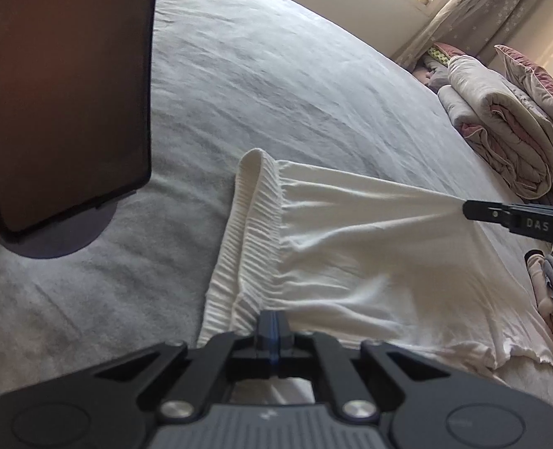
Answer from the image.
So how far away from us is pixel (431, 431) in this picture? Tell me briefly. About 5 centimeters.
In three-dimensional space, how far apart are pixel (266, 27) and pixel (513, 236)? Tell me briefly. Looks like 72 centimeters.
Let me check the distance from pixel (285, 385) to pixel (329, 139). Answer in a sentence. It's about 27 centimeters.
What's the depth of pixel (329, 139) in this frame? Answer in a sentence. The depth is 33 centimeters.
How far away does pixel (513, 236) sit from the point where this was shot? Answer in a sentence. I'd say 57 centimeters.
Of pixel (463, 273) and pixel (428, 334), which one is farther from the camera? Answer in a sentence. The more distant is pixel (463, 273).
